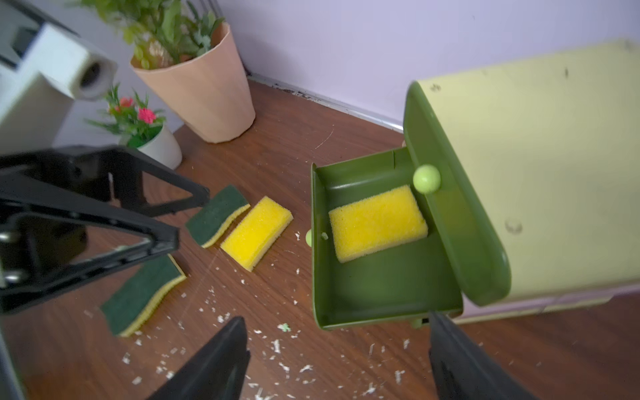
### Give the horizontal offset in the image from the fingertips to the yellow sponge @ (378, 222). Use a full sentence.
I need to move sideways to line up with the yellow sponge @ (378, 222), and the move is 6.5 cm right.

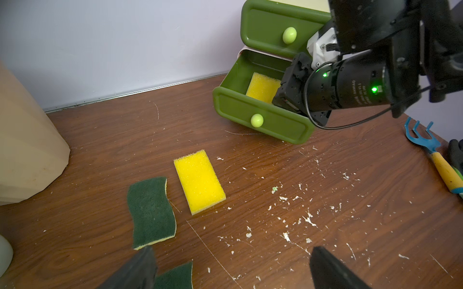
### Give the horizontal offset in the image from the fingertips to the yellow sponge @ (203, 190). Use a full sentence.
I need to move sideways to line up with the yellow sponge @ (203, 190), and the move is 5.4 cm left.

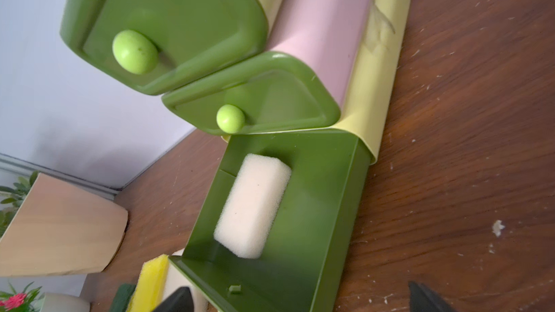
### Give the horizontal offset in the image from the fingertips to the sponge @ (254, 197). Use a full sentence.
I need to move sideways to line up with the sponge @ (254, 197), and the move is 4.7 cm left.

